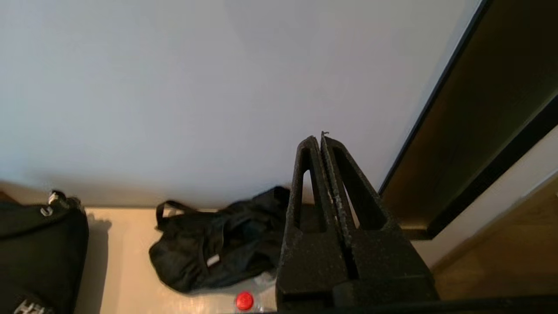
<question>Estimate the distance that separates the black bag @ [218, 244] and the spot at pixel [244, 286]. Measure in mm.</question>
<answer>133 millimetres</answer>
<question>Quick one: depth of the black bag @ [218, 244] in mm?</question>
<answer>723 millimetres</answer>
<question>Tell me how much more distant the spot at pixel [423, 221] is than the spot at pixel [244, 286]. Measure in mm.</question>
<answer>267 millimetres</answer>
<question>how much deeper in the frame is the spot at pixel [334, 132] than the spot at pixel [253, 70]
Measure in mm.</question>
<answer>113 millimetres</answer>
